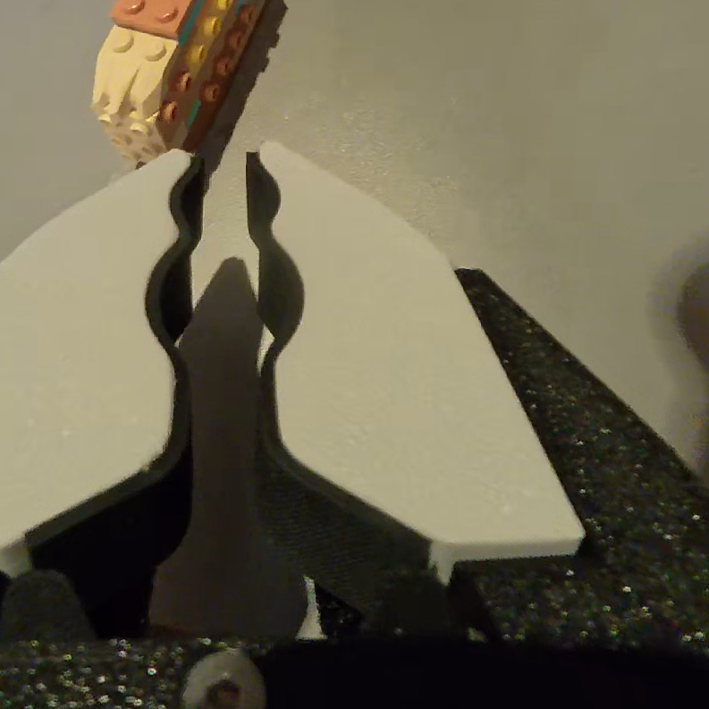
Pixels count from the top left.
Q1. What's the distance from my viewpoint to the half-built lego model at 195,5, in meters?
A1. That's 0.142 metres.

Q2. The point at 696,316 — depth, in meters?
A2. Around 0.169 metres.

Q3. Estimate depth: the point at 206,565. Measure in meters.
A3. Around 0.158 metres.

Q4. Depth to the point at 508,272, please. Measure in meters.
A4. The point at 508,272 sits about 0.171 metres away.

